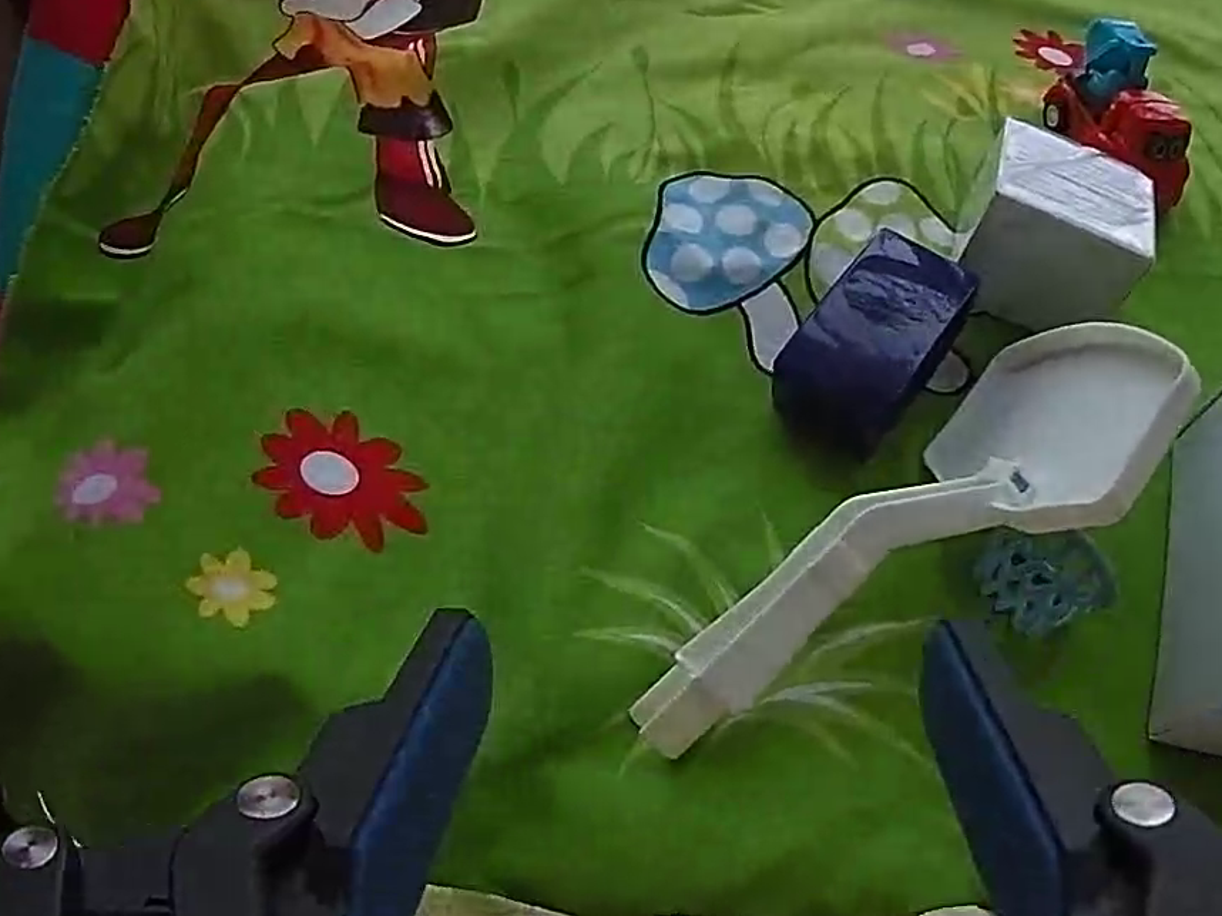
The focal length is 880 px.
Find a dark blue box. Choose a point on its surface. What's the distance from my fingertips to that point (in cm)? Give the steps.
Where the fingertips would meet: at (700, 627), depth: about 13.1 cm
Dark blue box: at (872, 336), depth: about 19.1 cm
Ahead = object depth - fingertip depth = 19.1 - 13.1 = 6.0 cm
Right of the fingertips: about 3.8 cm
Down from the fingertips: about -4.8 cm
Distance = sqrt(ahead^2 + right^2 + down^2) = sqrt(6.0^2 + 3.8^2 + (-4.8)^2) = 8.6 cm
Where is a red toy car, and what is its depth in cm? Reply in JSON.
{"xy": [1123, 101], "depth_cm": 23.7}
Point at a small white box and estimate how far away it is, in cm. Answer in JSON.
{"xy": [1064, 237], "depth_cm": 19.5}
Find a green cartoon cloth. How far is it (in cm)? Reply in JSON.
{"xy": [573, 295], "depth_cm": 20.8}
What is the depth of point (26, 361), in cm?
17.1
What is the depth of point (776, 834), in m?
0.153
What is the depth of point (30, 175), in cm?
16.7
